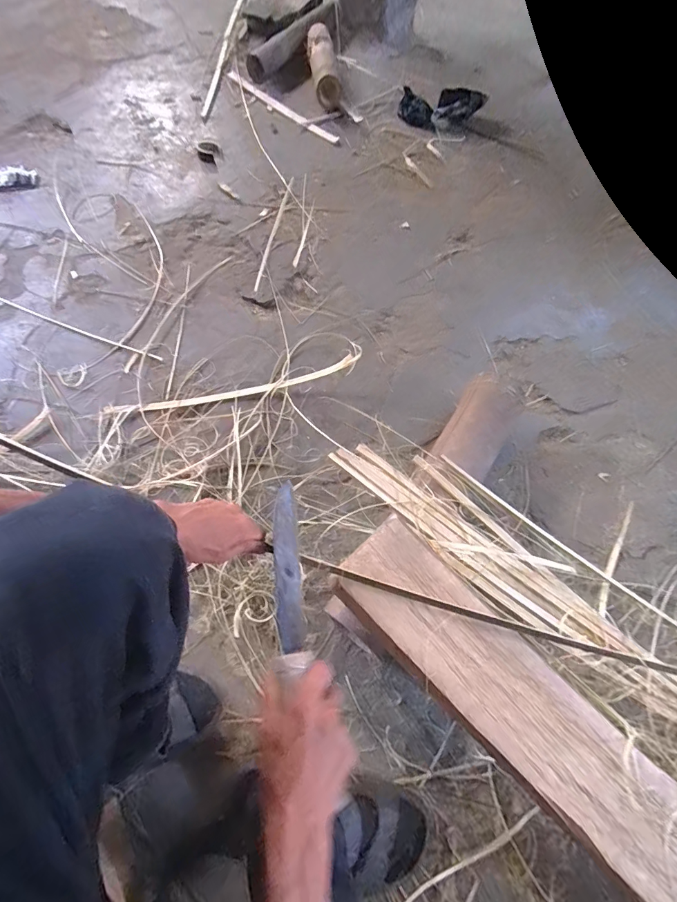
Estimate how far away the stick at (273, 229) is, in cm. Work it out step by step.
Edge pixels: (292, 177), (253, 293)
Real span ≈ 29.0 cm
Span in the image = √((292 - 253)² + (293 - 177)²) = 122 px
Focal length ≈ 390 px
Distance = focal length · real span / span in the image = 390 · 29.0 / 122 = 92.7 cm
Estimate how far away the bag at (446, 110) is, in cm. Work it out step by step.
Edge pixels: (399, 101), (485, 104)
Real span ≈ 25.1 cm
Span in the image = √((485 - 399)² + (104 - 101)²) = 86 px
Distance = focal length · real span / span in the image = 390 · 25.1 / 86 = 113.8 cm
